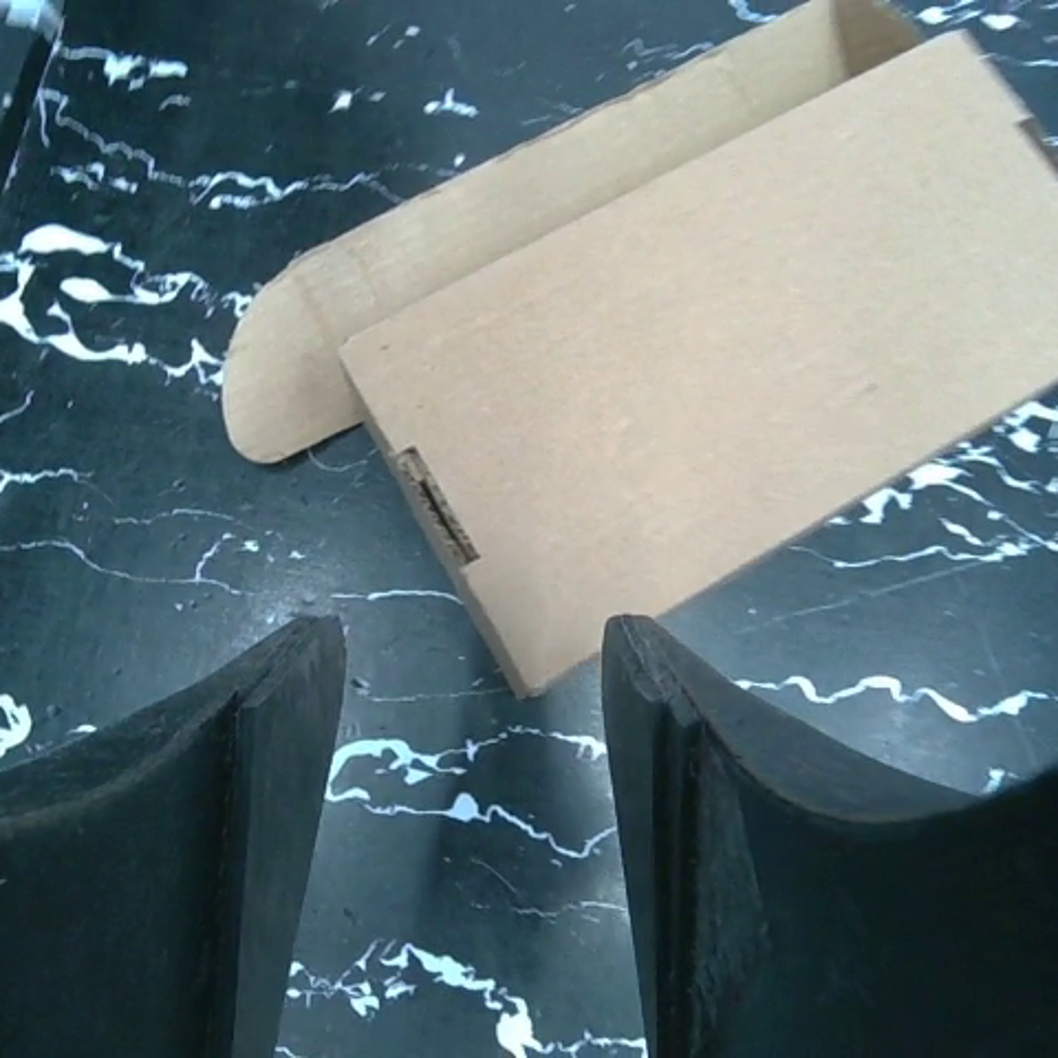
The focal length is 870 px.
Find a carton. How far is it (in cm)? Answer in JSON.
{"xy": [616, 413], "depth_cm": 19.8}
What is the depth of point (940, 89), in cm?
21.7
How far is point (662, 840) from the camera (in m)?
0.098
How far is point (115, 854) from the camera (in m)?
0.070
